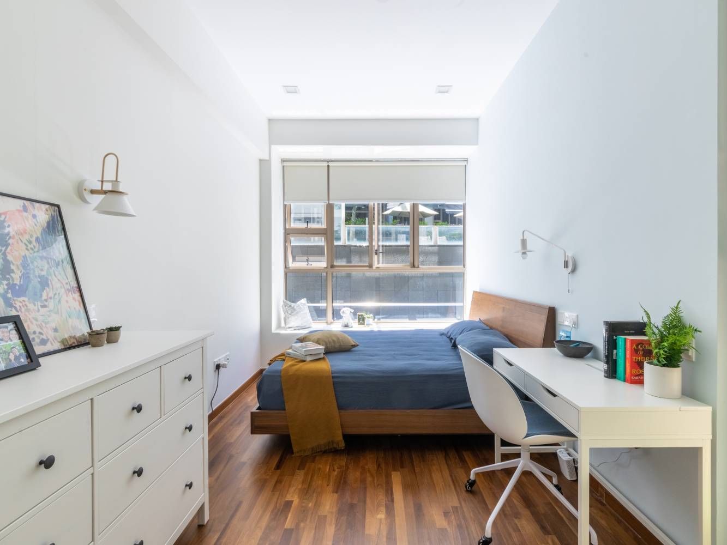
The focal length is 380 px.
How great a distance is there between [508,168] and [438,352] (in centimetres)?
175

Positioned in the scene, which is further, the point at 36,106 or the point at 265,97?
the point at 265,97

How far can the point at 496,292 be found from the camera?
376 centimetres

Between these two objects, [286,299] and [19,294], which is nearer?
[19,294]

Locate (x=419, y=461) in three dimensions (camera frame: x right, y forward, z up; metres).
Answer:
(0.36, 2.46, -1.22)

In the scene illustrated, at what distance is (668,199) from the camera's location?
1.58 metres

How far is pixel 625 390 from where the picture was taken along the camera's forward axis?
156cm

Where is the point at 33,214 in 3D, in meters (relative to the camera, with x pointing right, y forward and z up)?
(-1.26, 1.50, 0.22)

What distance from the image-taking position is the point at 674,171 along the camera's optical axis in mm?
1549

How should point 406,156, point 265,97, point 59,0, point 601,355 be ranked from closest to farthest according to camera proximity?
point 59,0, point 601,355, point 265,97, point 406,156

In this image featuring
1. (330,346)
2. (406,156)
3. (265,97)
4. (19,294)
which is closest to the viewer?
(19,294)

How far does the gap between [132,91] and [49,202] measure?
0.90m

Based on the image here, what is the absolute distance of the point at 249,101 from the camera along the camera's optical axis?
147 inches

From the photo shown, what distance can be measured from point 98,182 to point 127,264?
1.47ft

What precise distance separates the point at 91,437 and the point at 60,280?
2.48 feet

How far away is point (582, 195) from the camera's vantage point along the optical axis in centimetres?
220

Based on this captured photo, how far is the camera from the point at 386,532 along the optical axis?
1.81 metres

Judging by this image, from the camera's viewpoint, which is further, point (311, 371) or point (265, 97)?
point (265, 97)

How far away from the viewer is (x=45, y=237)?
1.55 metres

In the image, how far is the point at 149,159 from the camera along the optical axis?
7.58ft

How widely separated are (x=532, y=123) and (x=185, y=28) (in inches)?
97.5

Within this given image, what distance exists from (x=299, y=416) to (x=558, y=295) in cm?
190

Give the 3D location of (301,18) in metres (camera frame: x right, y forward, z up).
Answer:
(-0.42, 2.62, 1.73)
